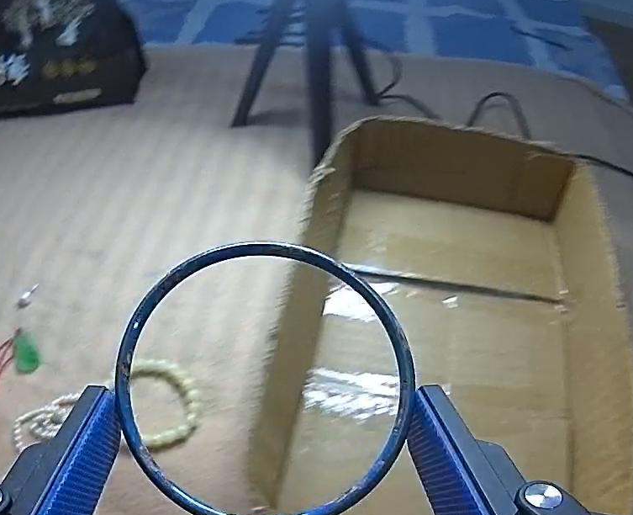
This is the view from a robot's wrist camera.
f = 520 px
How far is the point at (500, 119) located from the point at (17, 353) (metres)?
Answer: Approximately 0.437 m
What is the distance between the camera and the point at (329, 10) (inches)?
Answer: Approximately 12.9 in
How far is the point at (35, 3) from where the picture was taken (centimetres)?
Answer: Approximately 39.1 cm
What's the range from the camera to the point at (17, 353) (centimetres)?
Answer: Approximately 29.3 cm
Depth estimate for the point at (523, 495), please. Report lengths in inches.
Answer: Approximately 2.9 in
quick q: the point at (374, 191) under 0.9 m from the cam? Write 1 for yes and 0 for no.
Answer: 1
